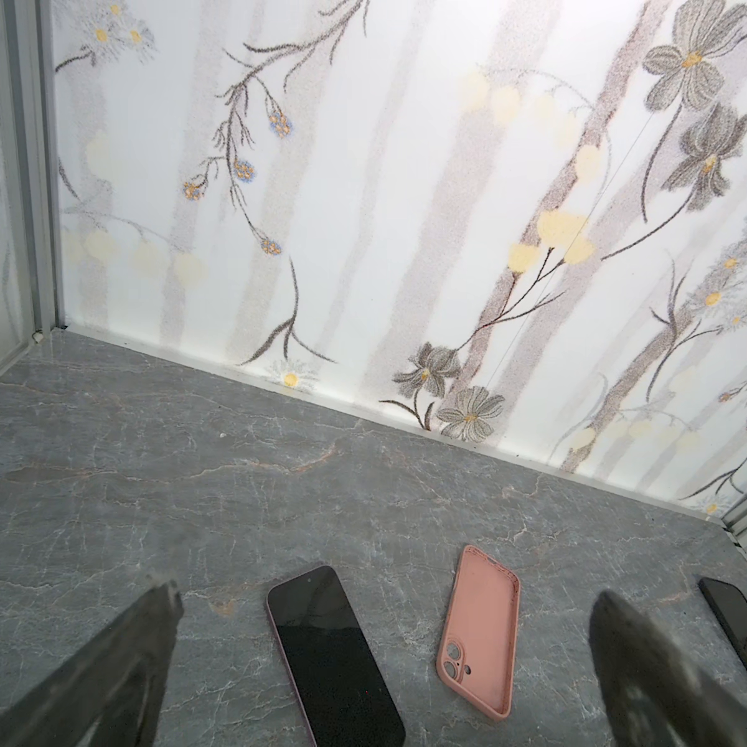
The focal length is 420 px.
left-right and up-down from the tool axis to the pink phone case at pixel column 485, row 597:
right by 11.9 cm and down by 33.0 cm
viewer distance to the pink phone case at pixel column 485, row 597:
46.1 cm
